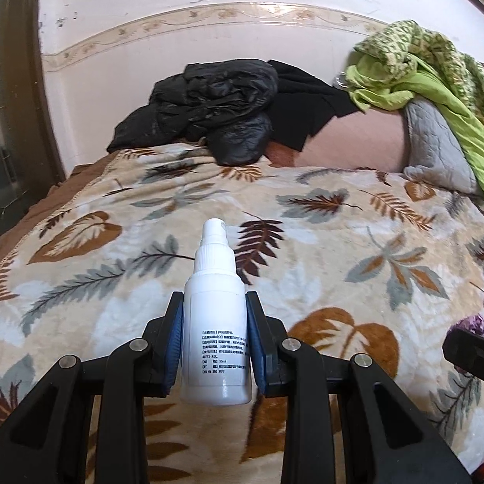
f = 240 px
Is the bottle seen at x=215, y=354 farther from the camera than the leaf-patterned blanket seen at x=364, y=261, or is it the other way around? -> leaf-patterned blanket
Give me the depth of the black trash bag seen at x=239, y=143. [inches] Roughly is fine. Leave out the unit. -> 22
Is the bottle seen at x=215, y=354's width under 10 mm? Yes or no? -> no
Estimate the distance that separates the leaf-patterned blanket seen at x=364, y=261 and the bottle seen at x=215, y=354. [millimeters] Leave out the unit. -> 263
